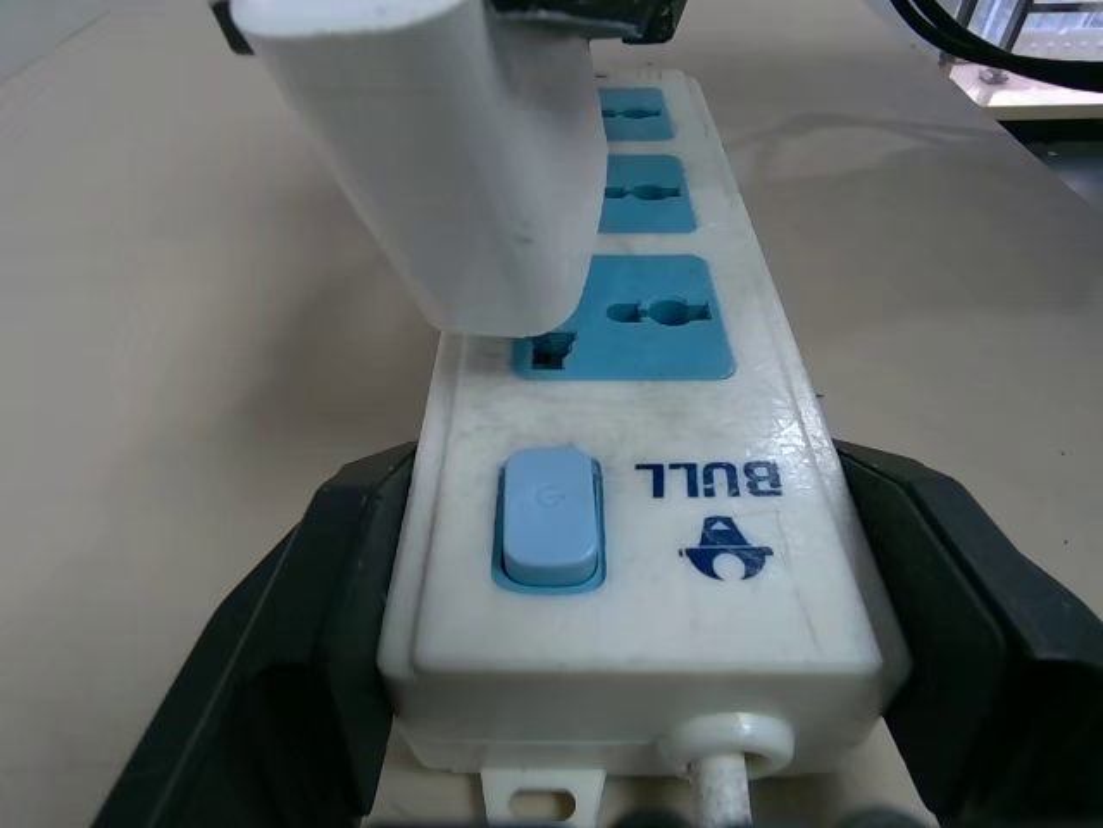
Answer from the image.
Length of the straight line joining the blue switch and the white charger? Use centimeters.
4.0
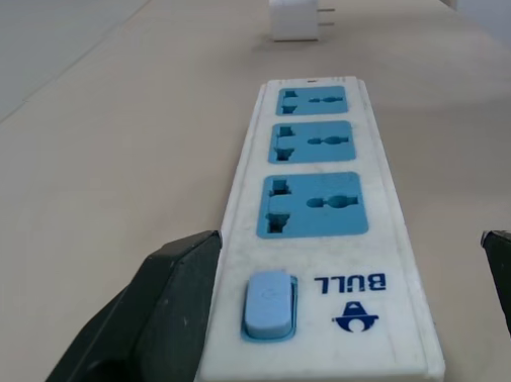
Length of the straight line joining the blue switch and the white charger? Use centimeters.
34.2
